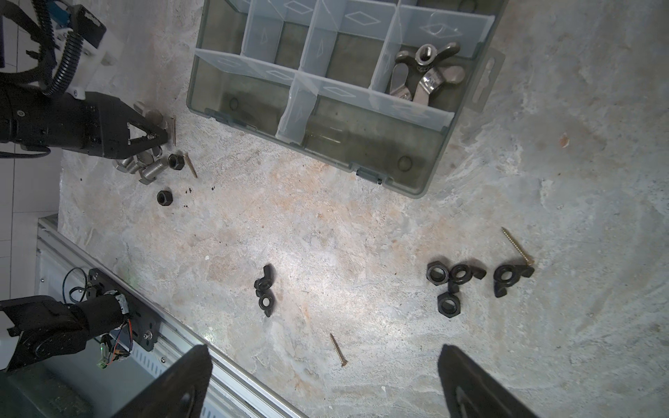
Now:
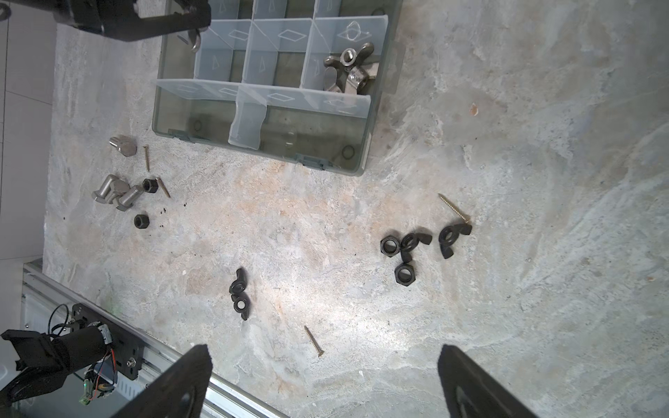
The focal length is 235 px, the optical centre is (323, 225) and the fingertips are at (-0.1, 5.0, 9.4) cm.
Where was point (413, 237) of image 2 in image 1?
[466, 270]
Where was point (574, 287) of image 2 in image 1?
[635, 351]
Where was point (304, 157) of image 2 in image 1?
[360, 168]
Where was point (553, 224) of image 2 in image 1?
[628, 283]
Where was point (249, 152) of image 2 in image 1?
[293, 146]
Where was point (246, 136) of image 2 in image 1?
[292, 129]
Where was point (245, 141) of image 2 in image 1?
[291, 135]
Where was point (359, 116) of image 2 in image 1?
[424, 125]
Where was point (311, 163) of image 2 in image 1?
[367, 176]
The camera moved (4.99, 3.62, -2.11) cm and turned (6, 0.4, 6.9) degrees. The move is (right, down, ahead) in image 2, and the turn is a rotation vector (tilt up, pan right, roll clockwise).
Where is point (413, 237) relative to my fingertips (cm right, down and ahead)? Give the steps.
In image 1: (466, 270)
Lens distortion: small
With the camera's turn undone = (466, 270) rotated by (-6, -0.4, -6.9) degrees = (473, 278)
Shift in x = 473 - 413 = 60 px
Pixels from centre = 473 - 323 = 150 px
Depth = (focal length * move right - pixels from centre * move ahead) / shift = (235 * 4.99 - 150 * (-2.11)) / 60 = (1172.65 - (-316.5)) / 60 = 1489.15 / 60 = 24.8 cm
Right of the camera = (x - centre x) * depth / focal length = (413 - 323) * 24.8 / 235 = 9.5 cm
Down from the camera = (y - centre y) * depth / focal length = (237 - 225) * 24.8 / 235 = 1.3 cm
From the fingertips = (right, down, depth) - fingertips = (9.5, 1.3, 24.8) - (-0.1, 5.0, 9.4) = (9.6, -3.7, 15.4) cm
Is that point where the fingertips would close? no
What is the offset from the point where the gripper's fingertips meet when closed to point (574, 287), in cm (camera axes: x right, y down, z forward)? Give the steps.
In image 1: (635, 351)
Lens distortion: small
With the camera's turn undone = (635, 351) rotated by (-6, -0.4, -6.9) degrees = (663, 342)
Shift in x = 663 - 574 = 89 px
Pixels from centre = 663 - 323 = 340 px
Depth = (focal length * move right - pixels from centre * move ahead) / shift = (235 * 4.99 - 340 * (-2.11)) / 89 = (1172.65 - (-717.4)) / 89 = 1890.05 / 89 = 21.2 cm
Right of the camera: about 22.8 cm
Down from the camera: about 5.2 cm
From the fingertips = (right, down, depth) - fingertips = (22.8, 5.2, 21.2) - (-0.1, 5.0, 9.4) = (22.9, 0.2, 11.8) cm
Is that point where the fingertips would close? no
